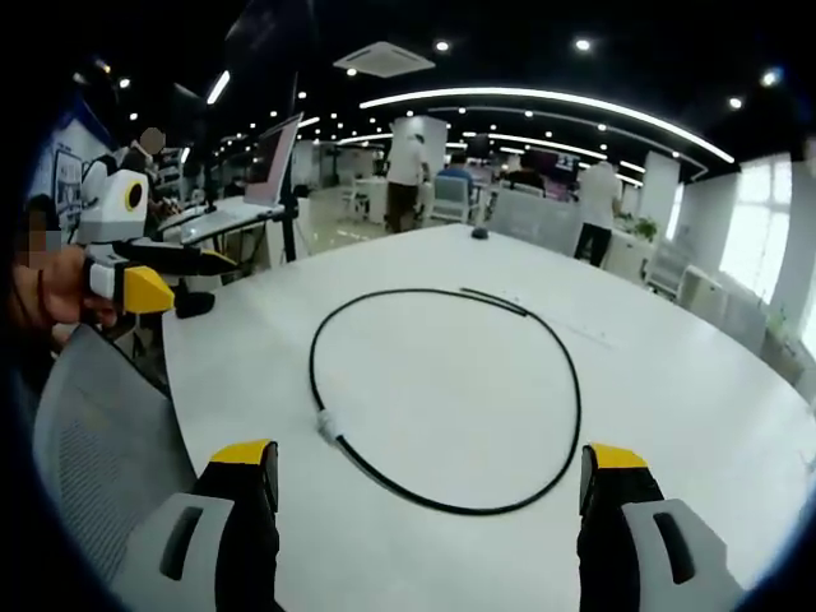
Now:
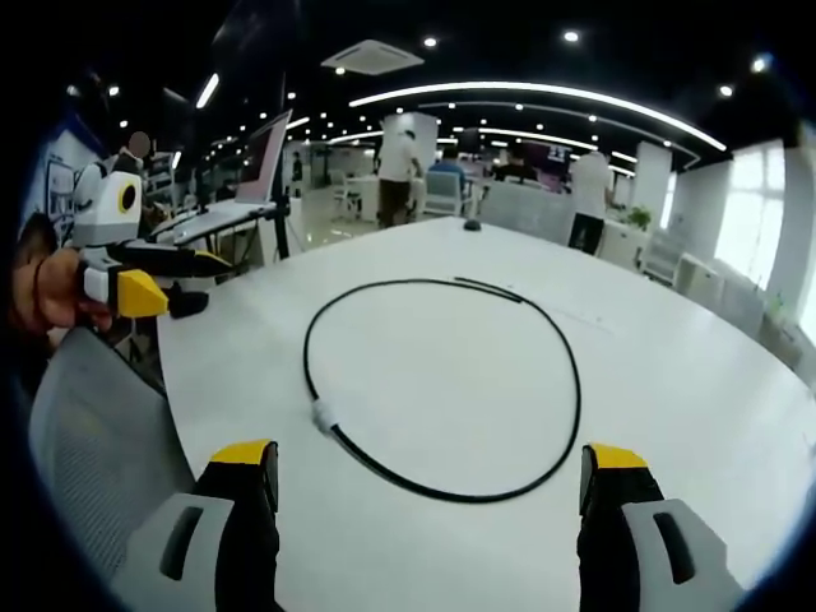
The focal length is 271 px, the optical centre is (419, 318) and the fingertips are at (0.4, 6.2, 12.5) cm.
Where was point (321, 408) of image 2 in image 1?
[326, 418]
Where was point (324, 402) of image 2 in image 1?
[329, 412]
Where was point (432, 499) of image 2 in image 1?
[434, 510]
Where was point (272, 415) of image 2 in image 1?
[277, 421]
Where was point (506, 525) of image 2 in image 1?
[506, 538]
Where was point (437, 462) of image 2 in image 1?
[440, 474]
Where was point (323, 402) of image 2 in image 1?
[328, 412]
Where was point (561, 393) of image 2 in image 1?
[561, 404]
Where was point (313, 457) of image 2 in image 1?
[317, 465]
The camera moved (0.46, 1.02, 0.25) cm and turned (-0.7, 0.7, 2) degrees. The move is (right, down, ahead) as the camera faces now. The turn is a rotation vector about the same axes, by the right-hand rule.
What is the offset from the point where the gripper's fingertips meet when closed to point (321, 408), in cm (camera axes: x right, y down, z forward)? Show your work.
Match in image 1: (326, 418)
Lens distortion: small
Without the rotation = (326, 418) rotated by (0.7, -0.7, -2) degrees = (326, 418)
Shift in y = 418 - 408 = 10 px
Pixels from centre = 418 - 318 = 100 px
Depth = (focal length × move down - pixels from centre × move ahead) / shift = (271 × 1.02 - 100 × 0.25) / 10 = (276.42 - 25) / 10 = 251.42 / 10 = 25.1 cm
Right of the camera ≈ -9.9 cm
Down from the camera ≈ 9.2 cm
From the fingertips = (right, down, depth) - fingertips = (-9.9, 9.2, 25.1) - (0.4, 6.2, 12.5) = (-10.3, 3.0, 12.6) cm
Is that point where the fingertips would close? no
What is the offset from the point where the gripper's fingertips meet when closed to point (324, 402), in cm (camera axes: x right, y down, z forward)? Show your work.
Match in image 1: (329, 412)
Lens distortion: small
Without the rotation = (329, 412) rotated by (0.7, -0.7, -2) degrees = (329, 412)
Shift in y = 412 - 402 = 10 px
Pixels from centre = 412 - 318 = 94 px
Depth = (focal length × move down - pixels from centre × move ahead) / shift = (271 × 1.02 - 94 × 0.25) / 10 = (276.42 - 23.5) / 10 = 252.92 / 10 = 25.3 cm
Right of the camera ≈ -9.6 cm
Down from the camera ≈ 8.5 cm
From the fingertips = (right, down, depth) - fingertips = (-9.6, 8.5, 25.3) - (0.4, 6.2, 12.5) = (-10.0, 2.3, 12.8) cm
Is that point where the fingertips would close? no
